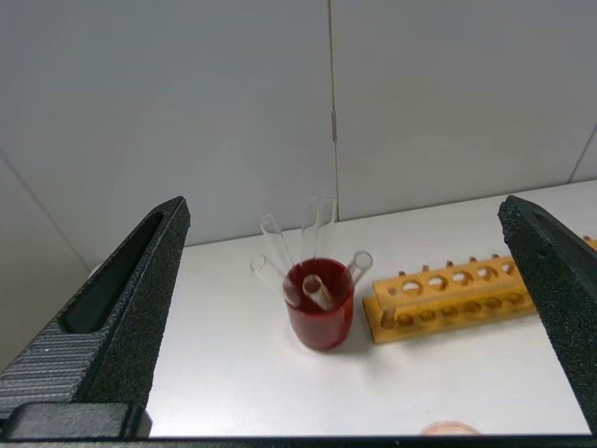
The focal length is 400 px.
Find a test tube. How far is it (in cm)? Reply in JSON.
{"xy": [270, 231], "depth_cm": 63.8}
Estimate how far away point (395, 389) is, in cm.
45.6
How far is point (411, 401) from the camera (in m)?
0.45
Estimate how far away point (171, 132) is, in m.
0.50
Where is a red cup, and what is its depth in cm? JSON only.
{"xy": [320, 325], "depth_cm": 44.6}
